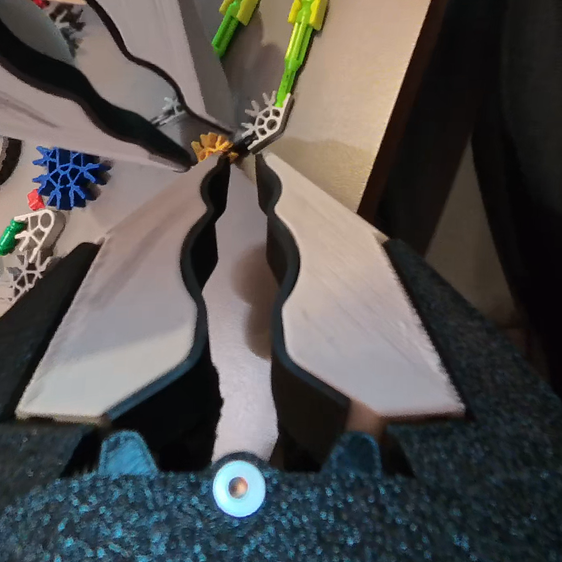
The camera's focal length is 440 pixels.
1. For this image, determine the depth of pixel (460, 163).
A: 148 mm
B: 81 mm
A: 148 mm
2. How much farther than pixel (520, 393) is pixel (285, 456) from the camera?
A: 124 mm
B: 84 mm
B: 84 mm
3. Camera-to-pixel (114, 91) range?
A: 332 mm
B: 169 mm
B: 169 mm
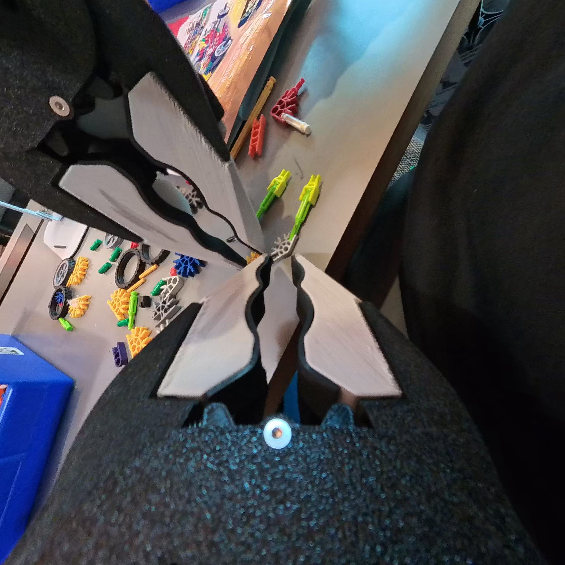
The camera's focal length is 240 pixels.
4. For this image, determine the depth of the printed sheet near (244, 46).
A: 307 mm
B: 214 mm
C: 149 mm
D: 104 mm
B: 214 mm
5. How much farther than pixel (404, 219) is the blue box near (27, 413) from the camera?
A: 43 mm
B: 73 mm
B: 73 mm
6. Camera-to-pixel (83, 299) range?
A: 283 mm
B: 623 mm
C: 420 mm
A: 283 mm
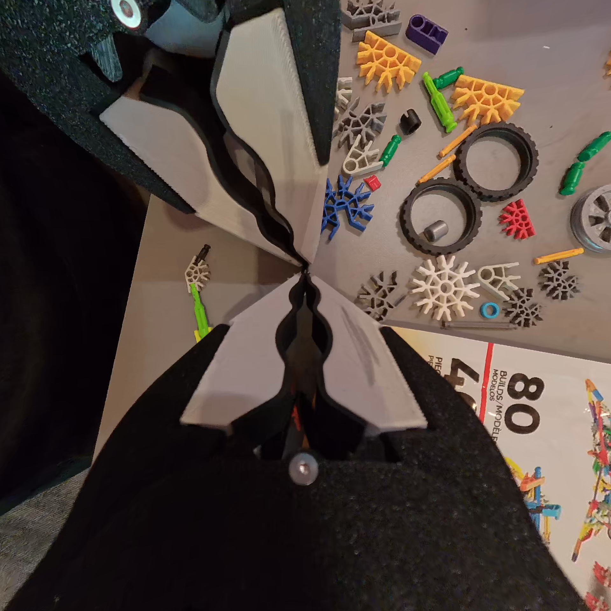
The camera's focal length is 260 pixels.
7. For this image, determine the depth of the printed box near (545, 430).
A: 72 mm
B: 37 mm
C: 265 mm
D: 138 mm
D: 138 mm
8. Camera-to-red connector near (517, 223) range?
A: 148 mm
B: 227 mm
A: 148 mm
